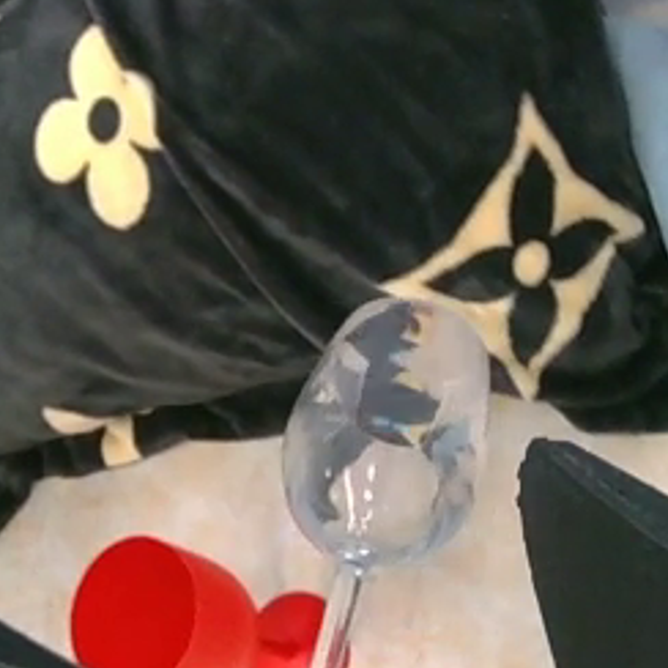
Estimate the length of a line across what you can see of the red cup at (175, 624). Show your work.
Real size ≈ 9.5 cm
Opposite edges: (80, 588), (249, 652)
Size in the image = √((249 − 80)² + (652 − 588)²) = 181 px
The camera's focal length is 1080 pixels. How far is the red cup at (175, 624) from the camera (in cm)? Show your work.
Depth = focal length × real size / size in the image = 1080 × 9.5 / 181 = 56.7 cm
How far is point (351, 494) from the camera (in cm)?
32.9
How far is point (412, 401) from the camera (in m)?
0.331
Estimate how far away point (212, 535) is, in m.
0.740
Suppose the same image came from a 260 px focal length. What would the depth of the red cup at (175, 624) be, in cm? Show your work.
Depth = focal length × real size / size in the image = 260 × 9.5 / 181 = 13.6 cm
